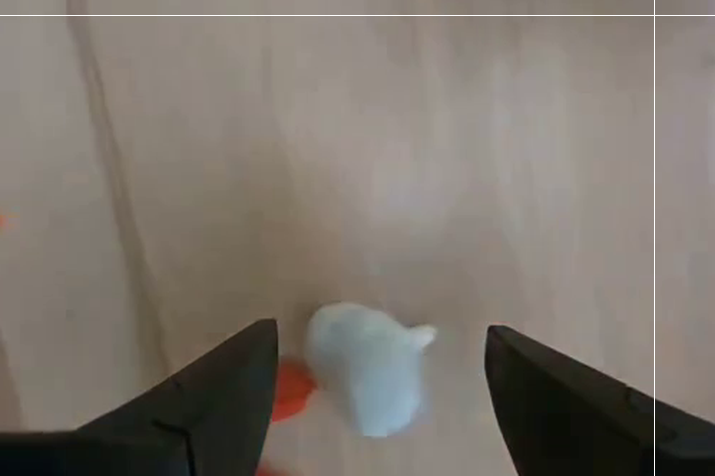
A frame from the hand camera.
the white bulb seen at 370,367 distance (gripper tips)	2.1 centimeters
